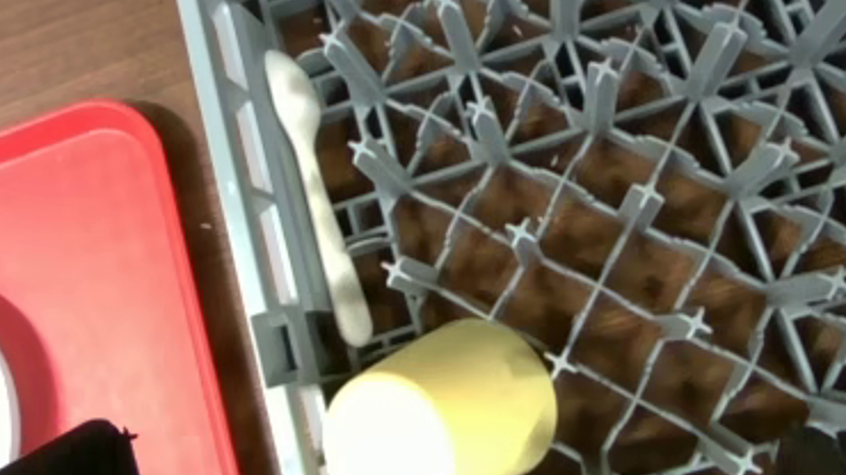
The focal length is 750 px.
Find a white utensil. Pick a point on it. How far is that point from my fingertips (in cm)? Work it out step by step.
Where the fingertips would meet: pixel (446, 460), depth ≈ 9.5 cm
White utensil: pixel (296, 97), depth ≈ 37.9 cm
Forward = object depth - fingertip depth = 37.9 - 9.5 = 28.4 cm
Right of the fingertips ≈ -7.7 cm
Down from the fingertips ≈ -8.1 cm
Total distance = √(forward² + right² + down²) = √(28.4² + (-7.7)² + (-8.1)²) = 30.5 cm
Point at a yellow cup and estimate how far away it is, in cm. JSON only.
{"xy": [442, 421], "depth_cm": 27.1}
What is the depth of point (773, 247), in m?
0.354
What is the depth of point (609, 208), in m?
0.363
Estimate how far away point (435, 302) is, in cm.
37.4
